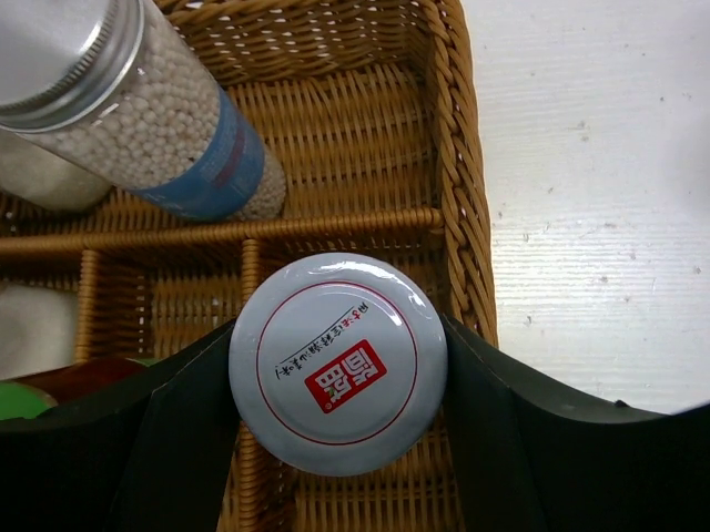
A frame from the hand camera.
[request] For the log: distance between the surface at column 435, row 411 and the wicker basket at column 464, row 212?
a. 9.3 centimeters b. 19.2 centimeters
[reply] a. 9.3 centimeters
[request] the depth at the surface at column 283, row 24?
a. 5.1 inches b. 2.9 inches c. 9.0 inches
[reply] c. 9.0 inches
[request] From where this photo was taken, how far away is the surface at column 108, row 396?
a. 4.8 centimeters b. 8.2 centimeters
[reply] b. 8.2 centimeters
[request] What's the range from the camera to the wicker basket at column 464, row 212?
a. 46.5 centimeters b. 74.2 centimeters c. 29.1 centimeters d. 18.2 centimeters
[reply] d. 18.2 centimeters
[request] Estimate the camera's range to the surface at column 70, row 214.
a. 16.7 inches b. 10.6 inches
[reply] b. 10.6 inches
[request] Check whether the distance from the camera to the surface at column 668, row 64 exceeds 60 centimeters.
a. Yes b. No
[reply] b. No
